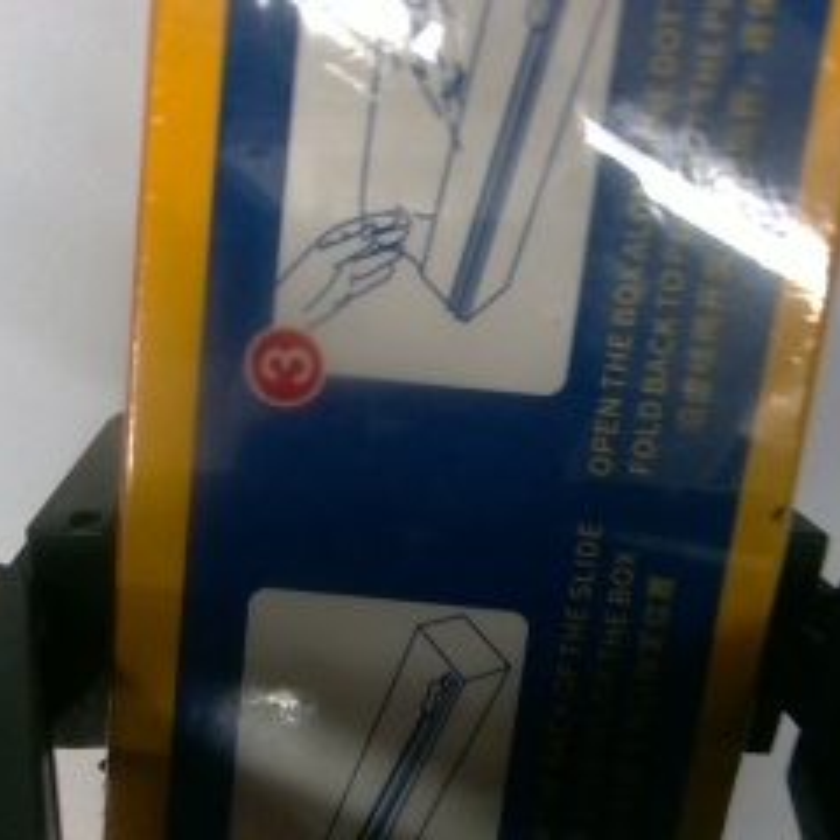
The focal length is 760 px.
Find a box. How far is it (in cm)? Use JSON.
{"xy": [495, 201], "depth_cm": 6.3}
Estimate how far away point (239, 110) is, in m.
0.063
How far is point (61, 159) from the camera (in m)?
0.113
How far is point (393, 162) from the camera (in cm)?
6.3
